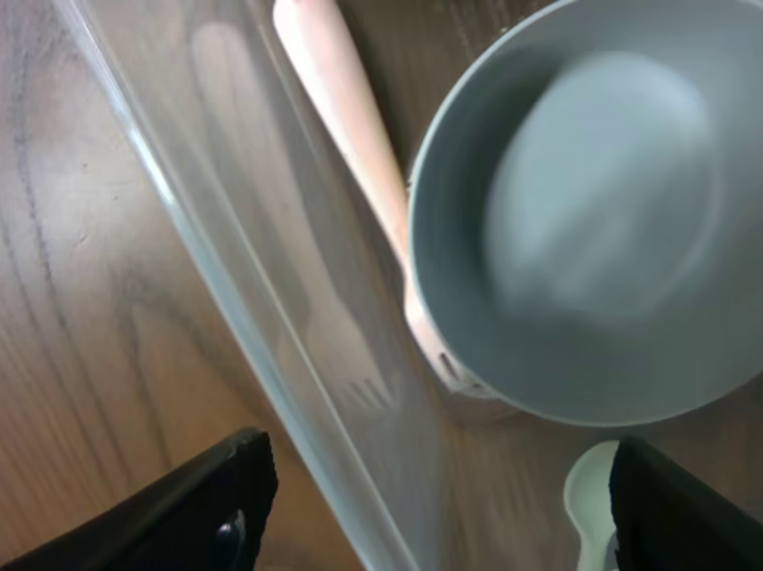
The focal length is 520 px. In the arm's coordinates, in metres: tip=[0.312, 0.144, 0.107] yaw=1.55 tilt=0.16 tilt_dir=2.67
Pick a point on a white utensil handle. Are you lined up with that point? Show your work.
White utensil handle: at (315, 34)
Spot straight below the gripper: (416, 290)
Error right in the image ≈ -0.034 m
Error up in the image ≈ 0.092 m
Image right, in the arm's axes = (cos(yaw), sin(yaw)) = (cos(1.55), sin(1.55)) = (0.021, 1.000)
Image up, in the arm's axes = (-sin(yaw), cos(yaw)) = (-1.000, 0.021)
Move = error right × image right + error up × image up = -0.034 × (0.021, 1.000) + 0.092 × (-1.000, 0.021) = (-0.093, -0.032) m
Target = tip + move = (0.312, 0.144) + (-0.093, -0.032) = (0.219, 0.112) m
Distance to move = √((-0.093)² + (-0.032)²) = 0.098 m
Lined up (within 0.02 m)? 0.098 ≥ 0.02, so no
